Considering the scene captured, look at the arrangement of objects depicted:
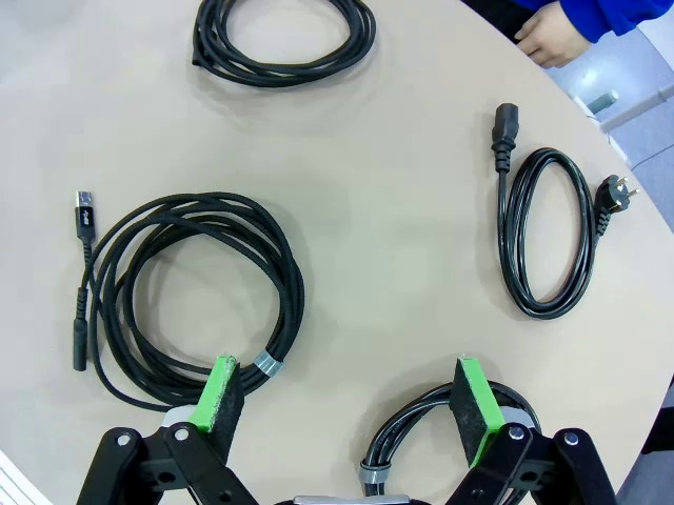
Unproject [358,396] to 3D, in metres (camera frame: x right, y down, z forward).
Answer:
(0.013, 0.089, 0.249)

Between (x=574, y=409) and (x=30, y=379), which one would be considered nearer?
(x=30, y=379)

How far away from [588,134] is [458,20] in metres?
0.168

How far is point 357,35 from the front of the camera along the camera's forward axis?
0.264m

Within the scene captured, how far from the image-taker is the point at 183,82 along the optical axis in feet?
0.823

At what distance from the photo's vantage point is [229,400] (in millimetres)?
118

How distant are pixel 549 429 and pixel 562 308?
4.11 inches

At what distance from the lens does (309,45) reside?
270mm

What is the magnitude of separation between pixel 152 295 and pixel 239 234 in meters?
0.073

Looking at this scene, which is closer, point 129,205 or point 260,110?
point 129,205

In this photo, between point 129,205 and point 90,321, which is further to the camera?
point 129,205

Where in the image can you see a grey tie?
(269,365)

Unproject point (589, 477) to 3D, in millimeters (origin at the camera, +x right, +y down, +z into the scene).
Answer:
(64, 54, 72)

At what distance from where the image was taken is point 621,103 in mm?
1250

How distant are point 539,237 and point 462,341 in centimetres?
11.0

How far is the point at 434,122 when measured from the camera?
279mm

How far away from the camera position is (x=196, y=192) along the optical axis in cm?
24.5

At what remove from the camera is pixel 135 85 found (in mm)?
244
